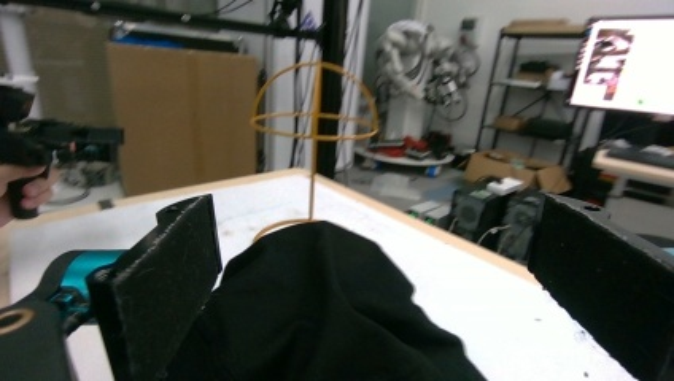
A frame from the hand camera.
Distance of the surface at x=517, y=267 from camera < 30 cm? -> no
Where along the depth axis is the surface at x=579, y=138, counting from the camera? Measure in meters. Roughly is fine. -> 2.67 m
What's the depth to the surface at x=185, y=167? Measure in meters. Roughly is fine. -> 1.95 m
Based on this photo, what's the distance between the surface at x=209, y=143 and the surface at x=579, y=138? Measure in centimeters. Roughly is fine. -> 271 cm
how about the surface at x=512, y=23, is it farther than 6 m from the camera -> no
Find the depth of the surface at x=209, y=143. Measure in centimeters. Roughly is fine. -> 198 cm
